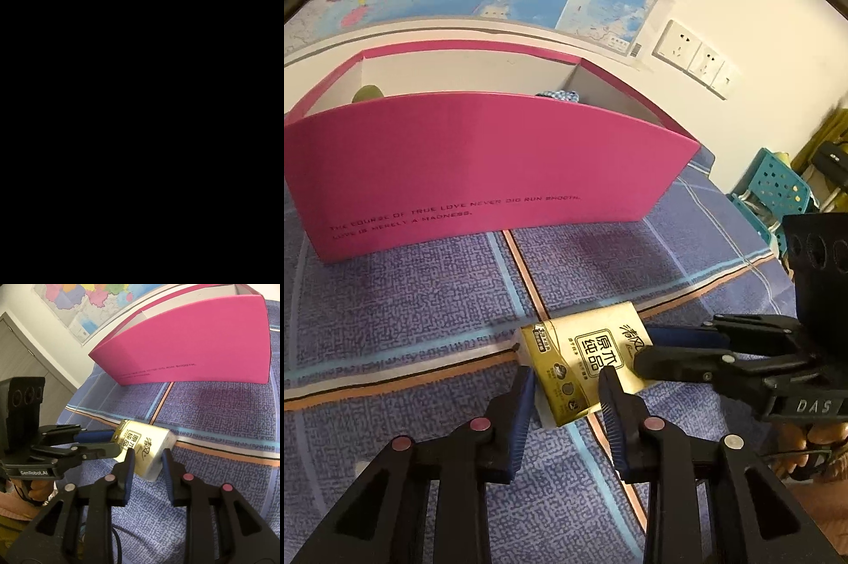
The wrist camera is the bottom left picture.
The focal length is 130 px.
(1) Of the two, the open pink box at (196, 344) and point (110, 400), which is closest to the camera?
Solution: the open pink box at (196, 344)
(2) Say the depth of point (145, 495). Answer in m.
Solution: about 0.128 meters
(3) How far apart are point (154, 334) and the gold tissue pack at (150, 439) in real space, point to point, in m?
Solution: about 0.119 meters
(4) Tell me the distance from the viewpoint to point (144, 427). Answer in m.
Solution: about 0.143 meters
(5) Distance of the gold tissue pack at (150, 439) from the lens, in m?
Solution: about 0.132 meters
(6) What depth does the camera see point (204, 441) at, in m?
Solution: about 0.121 meters
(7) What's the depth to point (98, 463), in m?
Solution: about 0.196 meters
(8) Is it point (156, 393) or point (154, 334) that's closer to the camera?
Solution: point (154, 334)
